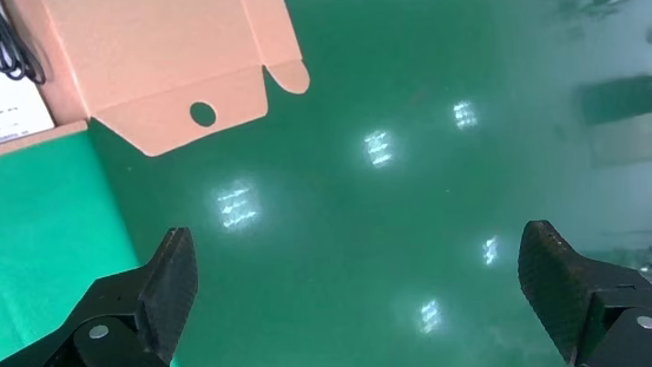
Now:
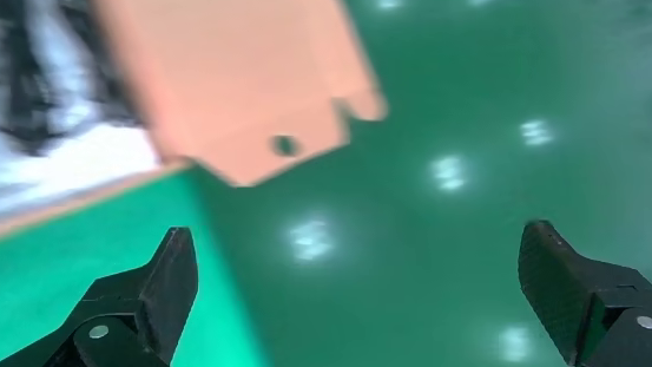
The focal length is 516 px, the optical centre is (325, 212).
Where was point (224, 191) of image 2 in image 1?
[128, 159]
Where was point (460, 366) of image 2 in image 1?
[373, 346]
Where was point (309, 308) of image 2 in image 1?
[220, 287]
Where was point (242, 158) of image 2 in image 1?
[151, 124]
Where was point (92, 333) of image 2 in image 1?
on the gripper
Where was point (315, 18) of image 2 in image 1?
out of view
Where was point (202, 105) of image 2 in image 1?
[105, 62]
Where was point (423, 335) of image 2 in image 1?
[338, 315]
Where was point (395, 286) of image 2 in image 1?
[312, 265]
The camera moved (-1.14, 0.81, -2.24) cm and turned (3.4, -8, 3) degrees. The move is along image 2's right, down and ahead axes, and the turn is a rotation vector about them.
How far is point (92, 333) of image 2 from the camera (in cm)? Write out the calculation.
Same point in image 1: it moves with the camera, so can't triangulate
Depth by eye: about 9.9 cm
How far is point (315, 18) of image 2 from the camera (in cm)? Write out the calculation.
Same point in image 1: out of view, so can't triangulate
Depth by eye: about 50.0 cm
